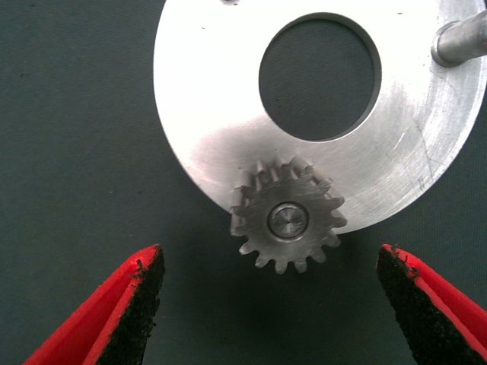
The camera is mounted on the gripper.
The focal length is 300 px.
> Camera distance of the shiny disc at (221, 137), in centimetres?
about 13 centimetres
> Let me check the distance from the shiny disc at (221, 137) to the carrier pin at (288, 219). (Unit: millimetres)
about 47 millimetres
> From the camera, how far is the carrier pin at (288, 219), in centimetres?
about 10 centimetres
